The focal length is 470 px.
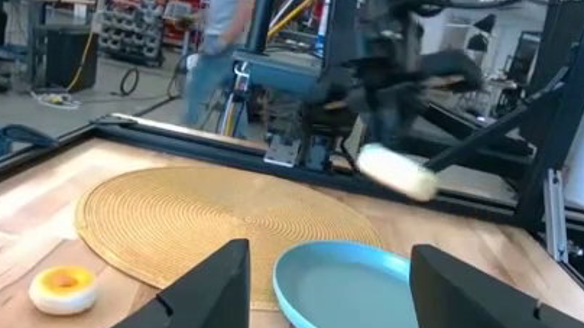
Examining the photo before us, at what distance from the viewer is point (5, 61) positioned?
3586 mm

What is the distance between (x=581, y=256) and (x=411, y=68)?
555 mm

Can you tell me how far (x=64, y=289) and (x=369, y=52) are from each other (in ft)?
1.15

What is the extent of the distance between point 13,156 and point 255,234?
0.32 meters

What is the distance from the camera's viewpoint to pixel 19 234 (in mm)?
437

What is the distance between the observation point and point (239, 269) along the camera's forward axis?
8.7 cm

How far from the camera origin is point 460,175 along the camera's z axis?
83.0 centimetres

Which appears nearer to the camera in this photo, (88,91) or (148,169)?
(148,169)

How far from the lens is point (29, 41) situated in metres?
3.46

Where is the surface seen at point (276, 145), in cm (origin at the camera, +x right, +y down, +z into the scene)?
(-2.5, -3.1, 77.4)

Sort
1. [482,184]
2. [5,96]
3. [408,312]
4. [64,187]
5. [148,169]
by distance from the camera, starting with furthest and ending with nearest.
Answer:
[5,96] > [482,184] > [148,169] > [64,187] > [408,312]

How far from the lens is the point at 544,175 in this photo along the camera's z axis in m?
0.72

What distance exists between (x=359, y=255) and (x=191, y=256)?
178 mm

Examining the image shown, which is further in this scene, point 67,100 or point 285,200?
point 67,100

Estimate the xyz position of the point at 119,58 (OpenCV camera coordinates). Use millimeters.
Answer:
(-1646, -1003, 4487)

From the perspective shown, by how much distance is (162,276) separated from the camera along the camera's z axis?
1.372 ft

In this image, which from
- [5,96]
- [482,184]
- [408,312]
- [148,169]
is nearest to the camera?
[408,312]

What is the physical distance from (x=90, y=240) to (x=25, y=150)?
227mm

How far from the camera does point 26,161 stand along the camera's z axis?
582 millimetres

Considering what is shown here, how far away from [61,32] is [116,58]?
40.73 inches

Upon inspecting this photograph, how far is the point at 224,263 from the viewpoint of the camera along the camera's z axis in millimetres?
90

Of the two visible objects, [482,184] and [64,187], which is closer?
[64,187]

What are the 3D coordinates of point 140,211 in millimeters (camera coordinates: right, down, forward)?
(-172, 54, 530)
